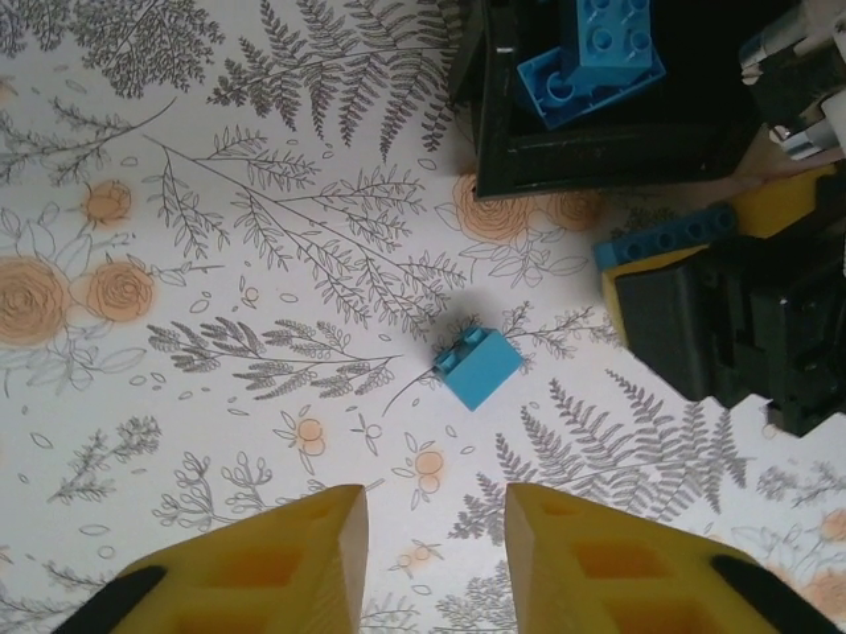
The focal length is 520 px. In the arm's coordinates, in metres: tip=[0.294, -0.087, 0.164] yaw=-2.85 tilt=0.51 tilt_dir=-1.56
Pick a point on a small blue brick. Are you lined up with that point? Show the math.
Small blue brick: at (476, 367)
Going straight down, the gripper lands at: (386, 403)
Gap right in the picture ≈ 0.036 m
Gap up in the picture ≈ 0.017 m
Picture right, in the arm's axes = (cos(yaw), sin(yaw)) = (cos(-2.85), sin(-2.85)) = (-0.958, -0.287)
Picture up, in the arm's axes = (-sin(yaw), cos(yaw)) = (0.287, -0.958)
Move = gap right * picture right + gap up * picture up = 0.036 * (-0.958, -0.287) + 0.017 * (0.287, -0.958) = (-0.030, -0.027) m
Target = tip + move = (0.294, -0.087) + (-0.030, -0.027) = (0.264, -0.114) m
Length of the move = sqrt((-0.030)^2 + (-0.027)^2) = 0.040 m
Lined up (within 0.02 m)? 0.040 >= 0.02, so no
